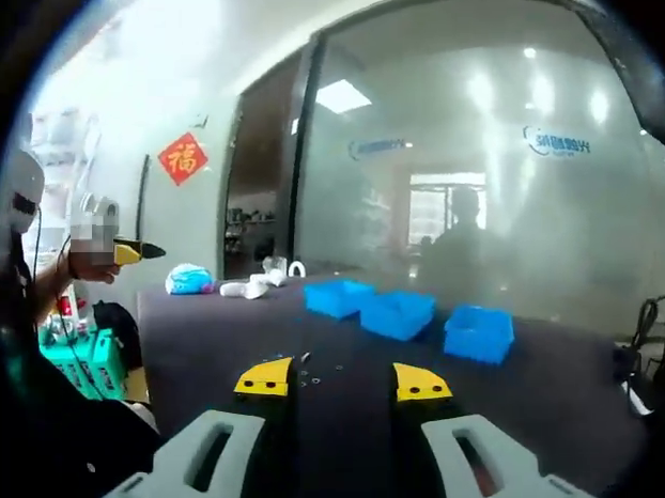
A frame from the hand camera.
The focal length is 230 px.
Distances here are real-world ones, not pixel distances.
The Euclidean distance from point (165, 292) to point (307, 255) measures 629 millimeters.
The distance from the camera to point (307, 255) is 1013 millimeters.
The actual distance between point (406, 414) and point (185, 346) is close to 353 millimeters.
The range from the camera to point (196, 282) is 542 millimeters.
